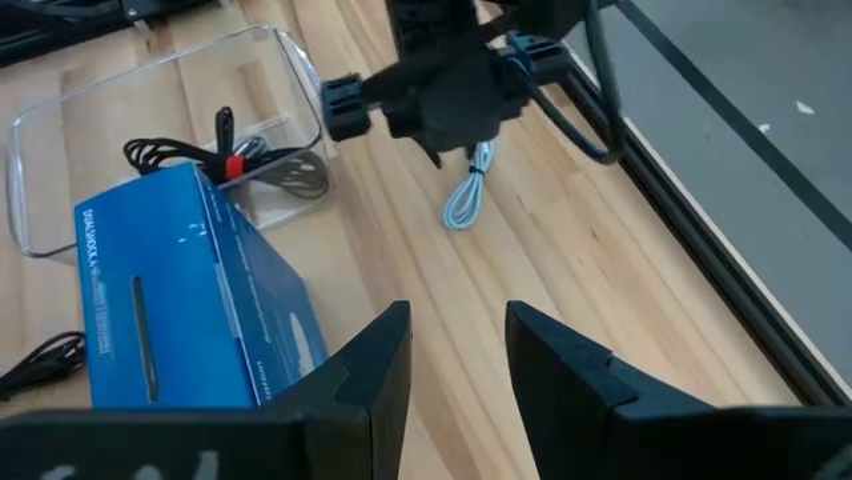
Lateral offset, tool tip to the blue box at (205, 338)? A rough figure will do.
Answer: To line the gripper up with the blue box, it needs to move 0.10m left.
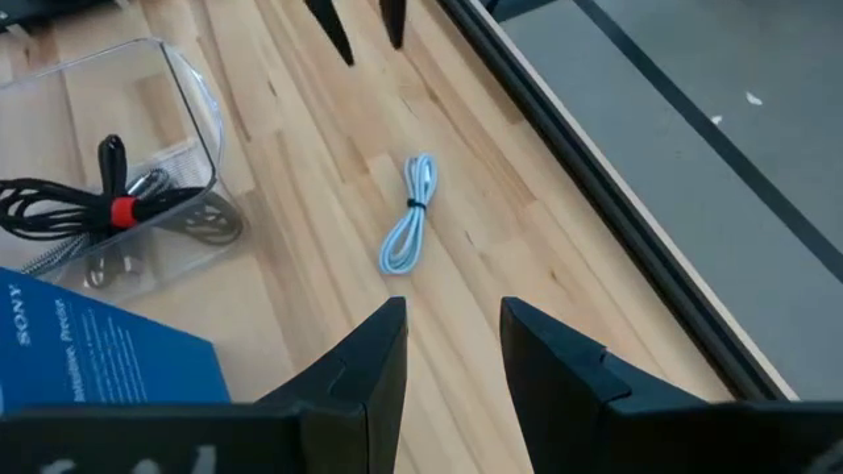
Lateral offset, tool tip to the blue box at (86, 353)? A rough figure will do.
Answer: To line the gripper up with the blue box, it needs to move 0.15m left.
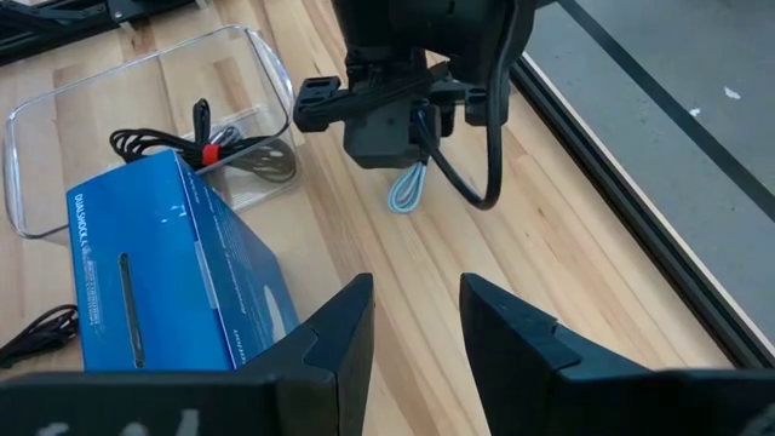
Lateral offset, tool tip to the blue box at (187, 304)? A rough figure will do.
Answer: To line the gripper up with the blue box, it needs to move 0.10m left.
